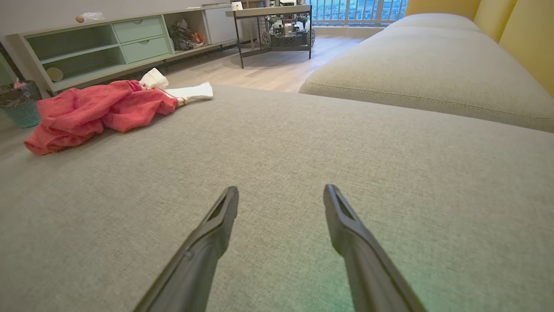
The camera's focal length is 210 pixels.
Question: How far is the spot at <78, 212> from where the picture was taken?
A) 8.3 cm B) 17.9 cm
Answer: B

Question: Is the spot at <511, 175> at a shallower depth than the spot at <392, 13>?
A) No B) Yes
Answer: B

Question: At what distance from the camera does the spot at <471, 141> appear?
A) 43.2 cm B) 20.5 cm C) 29.8 cm D) 62.8 cm
Answer: B

Question: Depth of the spot at <169, 19> from the viewer?
A) 214.4 cm B) 322.3 cm C) 484.3 cm D) 727.9 cm
Answer: A

Question: How long would a straight line from the spot at <471, 141> to the spot at <242, 285> be?
A) 24.7 cm B) 68.9 cm C) 41.3 cm
Answer: A

